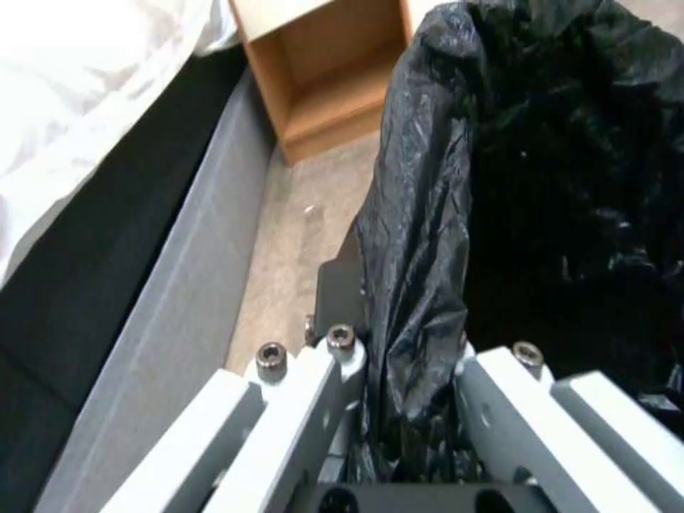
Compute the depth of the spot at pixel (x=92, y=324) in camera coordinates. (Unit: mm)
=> 453 mm.
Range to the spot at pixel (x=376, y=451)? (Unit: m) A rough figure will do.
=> The spot at pixel (x=376, y=451) sits about 0.10 m away.
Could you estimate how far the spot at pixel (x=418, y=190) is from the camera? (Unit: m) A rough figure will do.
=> 0.10 m, roughly.
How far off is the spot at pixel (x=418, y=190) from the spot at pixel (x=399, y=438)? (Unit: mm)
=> roughly 53 mm
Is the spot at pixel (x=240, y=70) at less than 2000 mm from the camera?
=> yes
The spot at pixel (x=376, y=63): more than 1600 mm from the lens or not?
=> no
